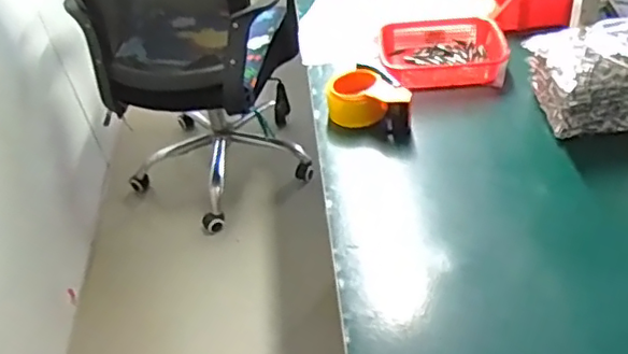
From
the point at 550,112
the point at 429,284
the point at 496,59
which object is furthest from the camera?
the point at 496,59

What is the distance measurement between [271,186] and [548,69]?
1.314 m

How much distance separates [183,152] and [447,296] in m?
1.548

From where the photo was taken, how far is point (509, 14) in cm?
115.6

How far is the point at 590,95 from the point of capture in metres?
0.874

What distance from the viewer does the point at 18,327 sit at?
1.349 meters

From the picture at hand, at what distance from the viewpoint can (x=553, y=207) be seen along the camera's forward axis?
0.846 m

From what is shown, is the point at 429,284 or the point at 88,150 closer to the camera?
the point at 429,284

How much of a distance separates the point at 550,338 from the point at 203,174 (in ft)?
5.088

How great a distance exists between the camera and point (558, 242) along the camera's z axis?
0.796 metres

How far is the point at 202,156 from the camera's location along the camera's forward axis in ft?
6.974

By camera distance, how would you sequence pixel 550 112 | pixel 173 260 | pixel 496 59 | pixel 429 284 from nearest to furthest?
pixel 429 284, pixel 550 112, pixel 496 59, pixel 173 260

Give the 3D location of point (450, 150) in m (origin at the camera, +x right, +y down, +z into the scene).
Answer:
(0.212, -0.042, 0.965)

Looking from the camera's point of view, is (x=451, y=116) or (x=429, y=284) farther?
(x=451, y=116)

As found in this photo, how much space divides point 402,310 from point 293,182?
54.55 inches

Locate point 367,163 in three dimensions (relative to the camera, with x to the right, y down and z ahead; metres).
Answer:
(0.081, -0.021, 0.950)

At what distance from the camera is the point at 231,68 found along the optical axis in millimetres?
1672

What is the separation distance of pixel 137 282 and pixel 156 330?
0.171 metres

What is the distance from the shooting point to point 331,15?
51.10 inches

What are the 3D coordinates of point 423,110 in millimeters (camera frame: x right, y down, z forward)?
(184, -112, 1045)

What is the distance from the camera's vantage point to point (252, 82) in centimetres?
173.7

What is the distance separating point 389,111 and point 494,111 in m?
0.180
